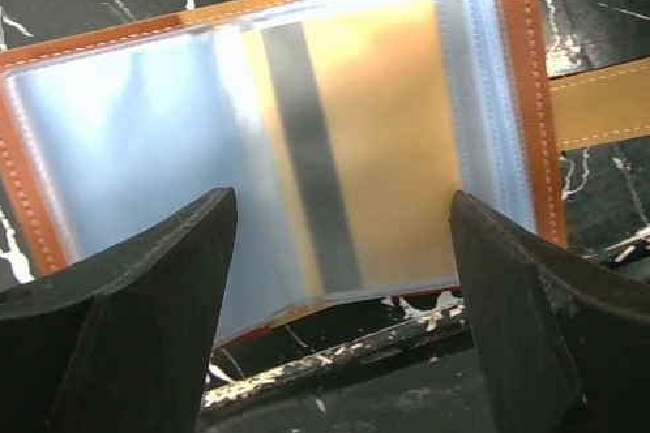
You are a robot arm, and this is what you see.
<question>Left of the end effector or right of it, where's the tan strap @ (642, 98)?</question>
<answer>Confirmed: right.</answer>
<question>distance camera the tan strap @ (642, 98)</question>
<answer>The tan strap @ (642, 98) sits about 14.2 centimetres away.</answer>
